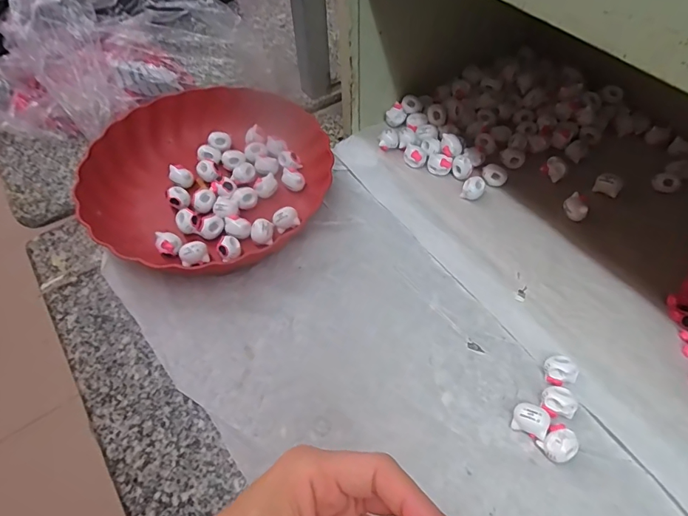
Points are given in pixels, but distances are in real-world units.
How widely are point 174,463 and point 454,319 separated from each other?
253 mm

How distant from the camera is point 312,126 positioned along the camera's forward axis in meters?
0.46

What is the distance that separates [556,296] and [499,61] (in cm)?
33.6

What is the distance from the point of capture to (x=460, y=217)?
17.26 inches

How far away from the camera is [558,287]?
0.38 m

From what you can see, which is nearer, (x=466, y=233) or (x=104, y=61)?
(x=466, y=233)

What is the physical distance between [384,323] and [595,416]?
7.15 inches

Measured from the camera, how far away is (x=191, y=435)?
34.0 cm

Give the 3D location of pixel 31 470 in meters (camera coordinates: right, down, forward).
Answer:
(-0.756, 0.515, 1.081)

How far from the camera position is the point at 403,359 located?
14.33 inches

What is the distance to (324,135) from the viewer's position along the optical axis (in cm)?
46.1

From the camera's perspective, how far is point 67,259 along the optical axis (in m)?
0.44

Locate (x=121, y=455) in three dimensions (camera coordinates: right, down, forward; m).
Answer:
(-0.167, 0.149, 0.333)

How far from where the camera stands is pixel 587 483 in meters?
0.30

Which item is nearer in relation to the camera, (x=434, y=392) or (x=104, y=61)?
(x=434, y=392)

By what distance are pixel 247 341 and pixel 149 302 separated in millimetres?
106

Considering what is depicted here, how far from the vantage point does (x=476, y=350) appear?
14.61 inches

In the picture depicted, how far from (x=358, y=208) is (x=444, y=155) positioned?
10.9 centimetres

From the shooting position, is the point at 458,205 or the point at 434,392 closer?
the point at 434,392

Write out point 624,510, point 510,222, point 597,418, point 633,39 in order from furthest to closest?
point 510,222 → point 597,418 → point 624,510 → point 633,39

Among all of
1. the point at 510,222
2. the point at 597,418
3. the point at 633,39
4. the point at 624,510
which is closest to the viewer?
the point at 633,39

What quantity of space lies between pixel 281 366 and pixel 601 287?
0.29 meters

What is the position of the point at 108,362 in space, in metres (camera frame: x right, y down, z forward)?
(-0.200, 0.089, 0.378)
